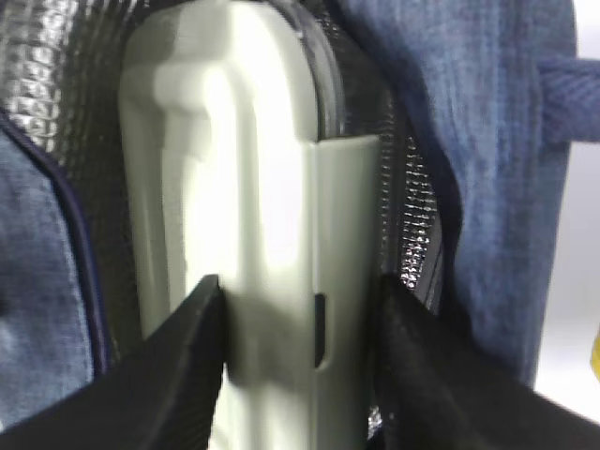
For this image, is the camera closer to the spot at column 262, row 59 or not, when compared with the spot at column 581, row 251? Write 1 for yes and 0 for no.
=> 1
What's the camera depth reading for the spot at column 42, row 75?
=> approx. 4.0 inches
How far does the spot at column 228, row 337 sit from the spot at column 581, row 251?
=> approx. 9.1 inches
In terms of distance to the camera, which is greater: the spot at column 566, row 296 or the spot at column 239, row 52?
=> the spot at column 566, row 296
